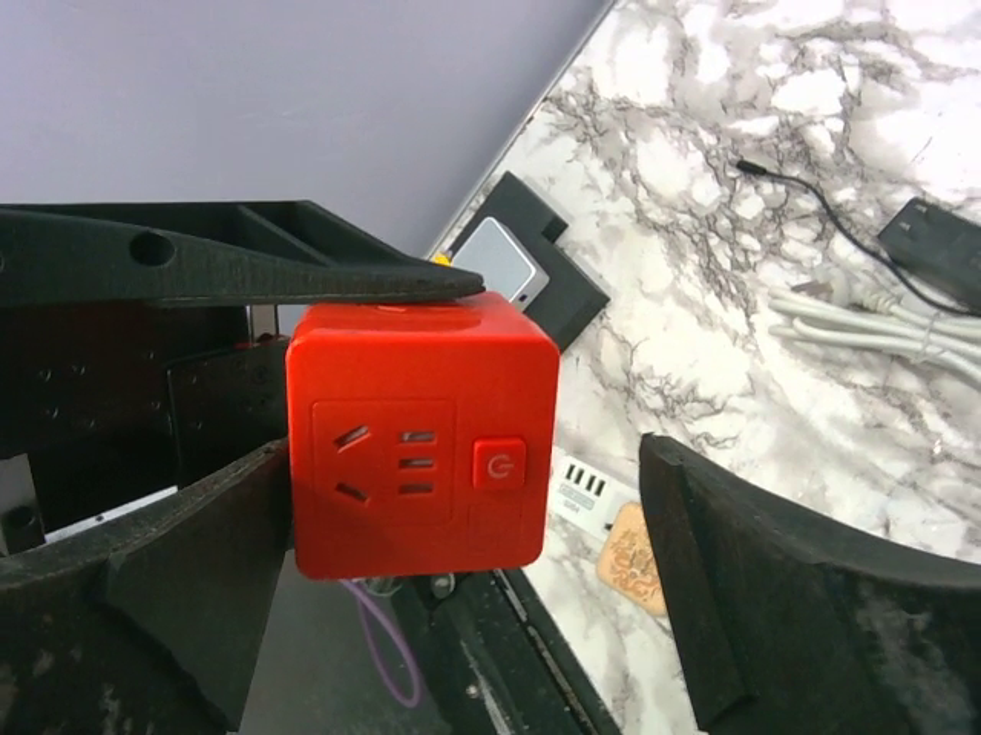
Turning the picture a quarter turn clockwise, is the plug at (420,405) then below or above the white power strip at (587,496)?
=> above
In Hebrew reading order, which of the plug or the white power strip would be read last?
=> the plug
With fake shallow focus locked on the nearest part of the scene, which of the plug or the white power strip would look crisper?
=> the plug
